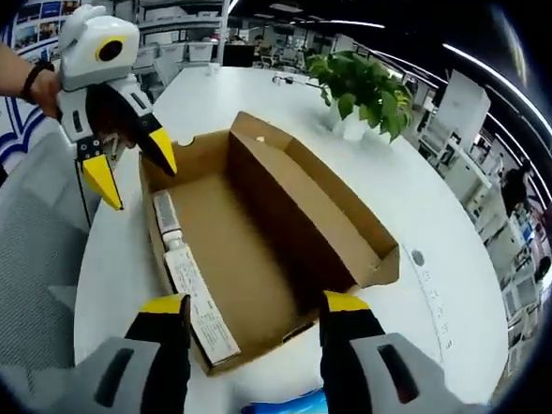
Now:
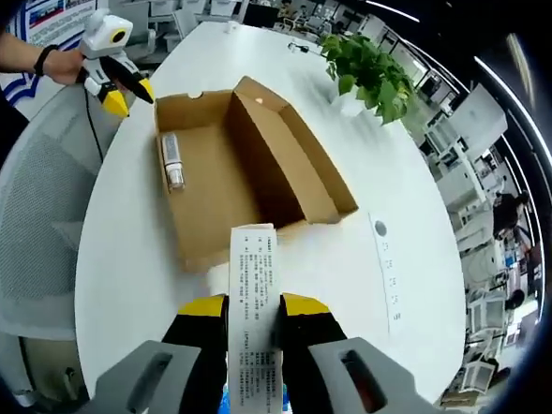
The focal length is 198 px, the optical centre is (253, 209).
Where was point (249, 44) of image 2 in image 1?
[233, 84]
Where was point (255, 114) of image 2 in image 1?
[261, 156]
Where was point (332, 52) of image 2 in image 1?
[322, 75]
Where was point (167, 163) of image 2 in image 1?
[163, 231]
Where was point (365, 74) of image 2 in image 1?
[364, 89]
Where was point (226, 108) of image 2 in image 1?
[224, 152]
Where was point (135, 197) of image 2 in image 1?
[129, 276]
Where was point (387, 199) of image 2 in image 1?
[415, 222]
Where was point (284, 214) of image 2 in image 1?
[324, 278]
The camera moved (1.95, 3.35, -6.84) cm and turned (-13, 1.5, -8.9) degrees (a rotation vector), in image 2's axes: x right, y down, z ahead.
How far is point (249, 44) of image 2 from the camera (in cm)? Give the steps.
Match in image 1: (233, 84)
Lens distortion: too large to triangulate
Depth ≈ 76.1 cm
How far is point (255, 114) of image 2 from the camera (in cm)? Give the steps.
Match in image 1: (261, 156)
Lens distortion: too large to triangulate
Depth ≈ 32.9 cm
